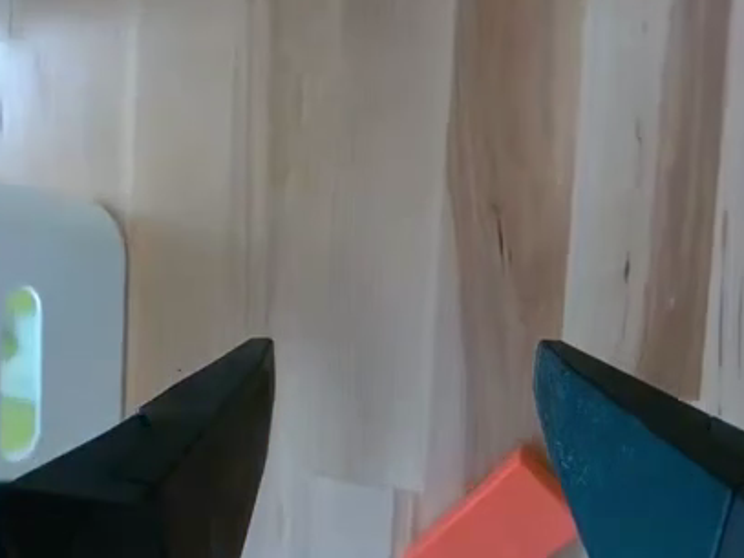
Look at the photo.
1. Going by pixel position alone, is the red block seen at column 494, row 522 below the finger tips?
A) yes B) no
A)
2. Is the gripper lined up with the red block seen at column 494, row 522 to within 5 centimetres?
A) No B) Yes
A)
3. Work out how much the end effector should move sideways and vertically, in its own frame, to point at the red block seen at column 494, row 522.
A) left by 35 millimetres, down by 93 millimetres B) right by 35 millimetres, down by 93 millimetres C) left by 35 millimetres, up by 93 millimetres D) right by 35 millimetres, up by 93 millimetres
B)
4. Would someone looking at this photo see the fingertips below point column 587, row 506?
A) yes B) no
B)
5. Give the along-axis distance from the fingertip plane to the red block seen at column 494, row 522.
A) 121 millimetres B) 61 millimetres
B)
